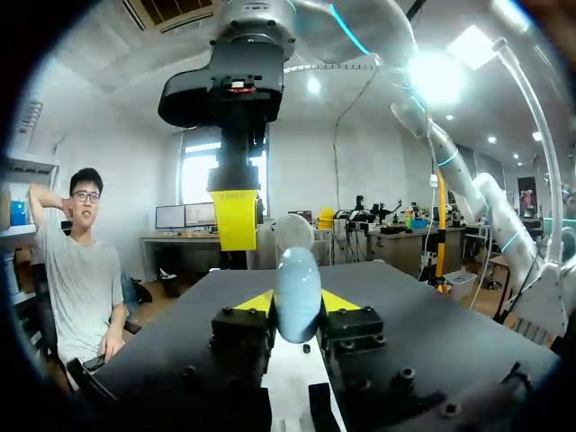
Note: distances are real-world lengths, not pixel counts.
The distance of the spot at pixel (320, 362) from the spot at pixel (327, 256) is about 2.39 m.
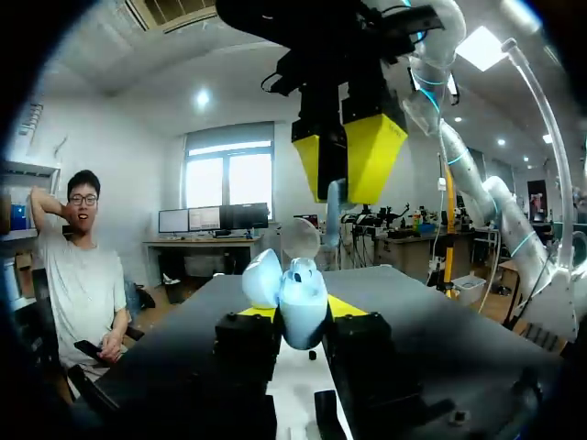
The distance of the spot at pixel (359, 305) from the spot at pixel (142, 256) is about 2.85 m.
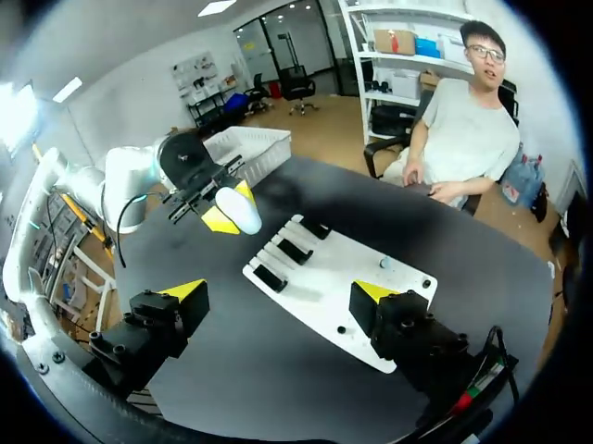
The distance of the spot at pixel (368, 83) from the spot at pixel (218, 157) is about 1.76 m.
